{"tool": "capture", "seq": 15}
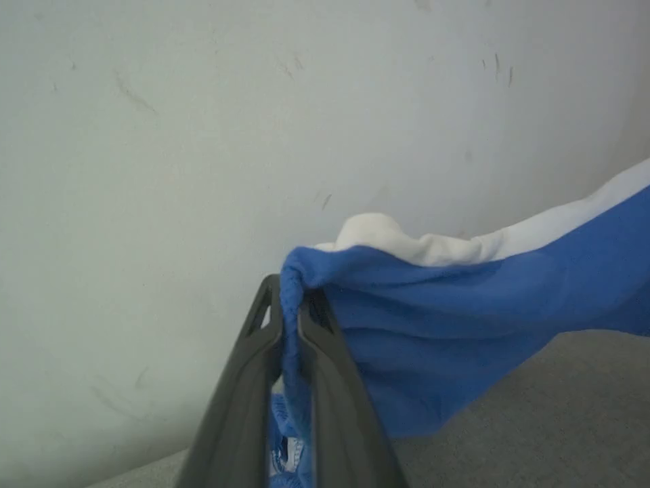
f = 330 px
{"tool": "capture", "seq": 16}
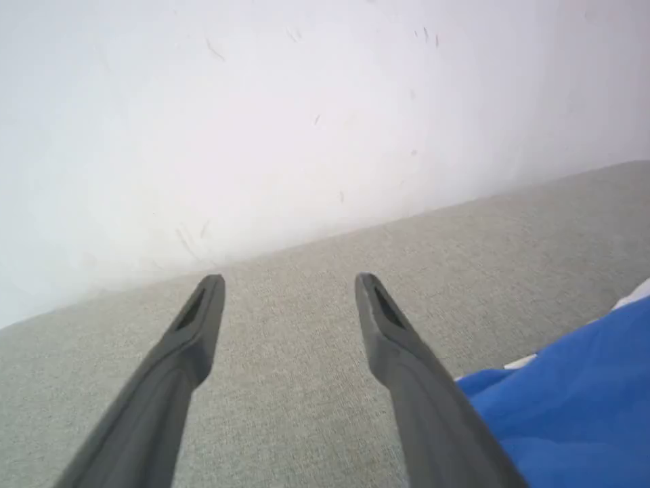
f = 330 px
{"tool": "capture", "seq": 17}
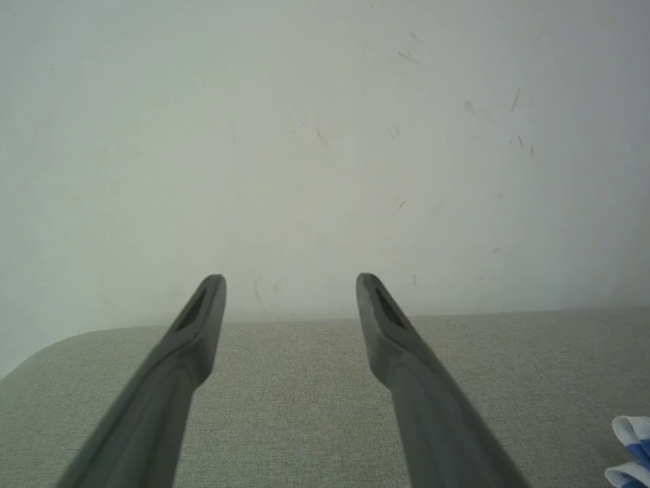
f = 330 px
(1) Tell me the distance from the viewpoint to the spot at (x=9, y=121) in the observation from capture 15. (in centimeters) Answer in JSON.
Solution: {"value_cm": 17.3}
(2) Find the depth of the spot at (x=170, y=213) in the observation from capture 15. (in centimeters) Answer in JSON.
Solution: {"value_cm": 23.1}
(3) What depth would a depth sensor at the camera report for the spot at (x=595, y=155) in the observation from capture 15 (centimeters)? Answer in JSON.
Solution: {"value_cm": 36.6}
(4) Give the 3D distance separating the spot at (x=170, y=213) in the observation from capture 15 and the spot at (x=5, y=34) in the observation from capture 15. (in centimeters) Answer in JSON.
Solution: {"value_cm": 12.7}
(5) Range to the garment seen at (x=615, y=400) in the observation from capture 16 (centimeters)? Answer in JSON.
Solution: {"value_cm": 19.1}
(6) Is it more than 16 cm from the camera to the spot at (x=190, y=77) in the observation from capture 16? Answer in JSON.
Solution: {"value": true}
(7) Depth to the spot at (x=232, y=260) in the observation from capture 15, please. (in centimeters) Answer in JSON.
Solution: {"value_cm": 26.8}
